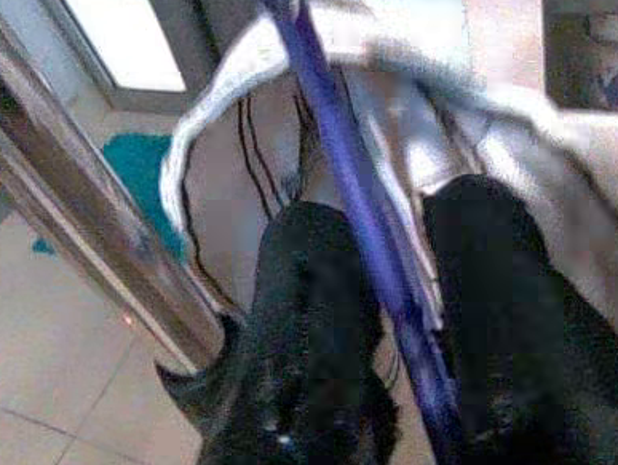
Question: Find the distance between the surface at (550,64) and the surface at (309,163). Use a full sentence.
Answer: As the crow flies, the surface at (550,64) to the surface at (309,163) is 17.8 in.

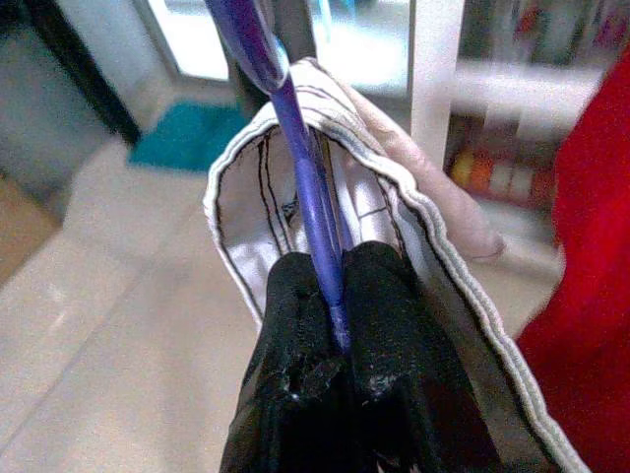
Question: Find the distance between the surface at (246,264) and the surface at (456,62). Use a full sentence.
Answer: As the crow flies, the surface at (246,264) to the surface at (456,62) is 21.2 in.

